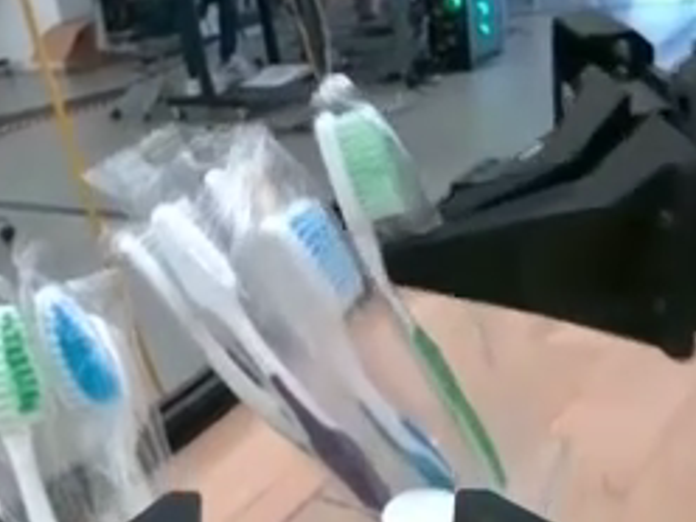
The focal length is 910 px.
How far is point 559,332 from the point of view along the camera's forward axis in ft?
1.67

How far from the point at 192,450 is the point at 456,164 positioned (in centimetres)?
306.9

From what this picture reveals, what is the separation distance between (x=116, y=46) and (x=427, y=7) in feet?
5.61

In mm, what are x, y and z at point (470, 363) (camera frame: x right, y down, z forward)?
(63, 55, 490)

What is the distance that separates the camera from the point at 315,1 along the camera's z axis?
471.2 cm

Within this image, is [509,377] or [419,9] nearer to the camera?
[509,377]

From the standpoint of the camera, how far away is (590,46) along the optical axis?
29.3 centimetres

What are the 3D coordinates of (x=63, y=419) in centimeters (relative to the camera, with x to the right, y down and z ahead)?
(-6.3, 3.5, 19.4)

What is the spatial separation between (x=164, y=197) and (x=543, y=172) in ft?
0.33

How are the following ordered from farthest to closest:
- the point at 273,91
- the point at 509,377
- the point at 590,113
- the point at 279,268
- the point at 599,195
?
the point at 273,91, the point at 509,377, the point at 590,113, the point at 599,195, the point at 279,268

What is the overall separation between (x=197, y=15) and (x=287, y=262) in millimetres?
4668

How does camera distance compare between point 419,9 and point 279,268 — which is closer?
point 279,268

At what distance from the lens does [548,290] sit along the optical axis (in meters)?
0.24

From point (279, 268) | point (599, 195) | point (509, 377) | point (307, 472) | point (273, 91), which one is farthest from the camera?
point (273, 91)

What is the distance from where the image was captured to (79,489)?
0.20m

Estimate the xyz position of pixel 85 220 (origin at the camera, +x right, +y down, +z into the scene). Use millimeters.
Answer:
(-1025, -160, 3491)

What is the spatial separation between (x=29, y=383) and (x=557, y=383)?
0.32 meters

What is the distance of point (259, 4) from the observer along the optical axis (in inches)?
190.15

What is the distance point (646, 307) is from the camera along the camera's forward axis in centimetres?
24.1

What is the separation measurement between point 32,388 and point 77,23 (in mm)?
5462

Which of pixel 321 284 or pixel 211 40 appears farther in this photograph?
pixel 211 40

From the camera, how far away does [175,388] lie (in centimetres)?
47.1

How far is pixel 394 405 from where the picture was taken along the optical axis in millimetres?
224
